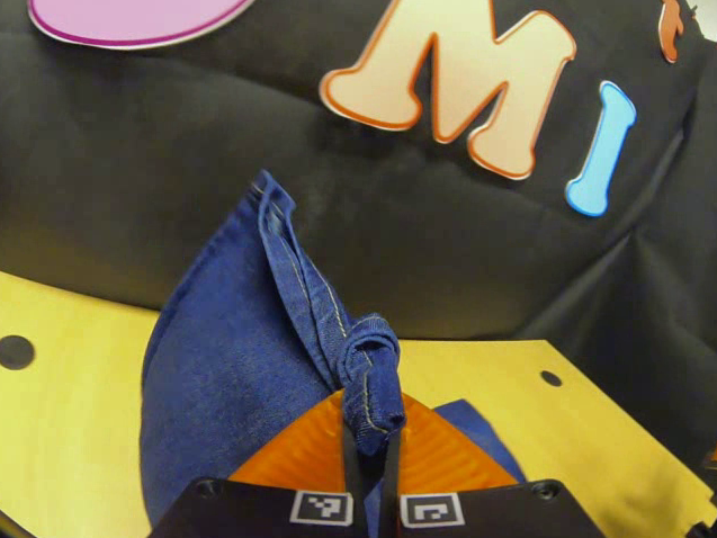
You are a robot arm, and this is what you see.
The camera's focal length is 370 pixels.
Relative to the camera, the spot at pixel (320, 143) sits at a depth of 0.35 meters.
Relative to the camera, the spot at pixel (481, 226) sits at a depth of 0.51 meters.
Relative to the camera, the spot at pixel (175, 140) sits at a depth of 0.29 meters.
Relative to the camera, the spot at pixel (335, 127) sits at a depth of 0.34 meters.
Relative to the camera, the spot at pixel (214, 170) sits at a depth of 0.32 meters.
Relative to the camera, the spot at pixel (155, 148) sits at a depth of 0.29 meters.
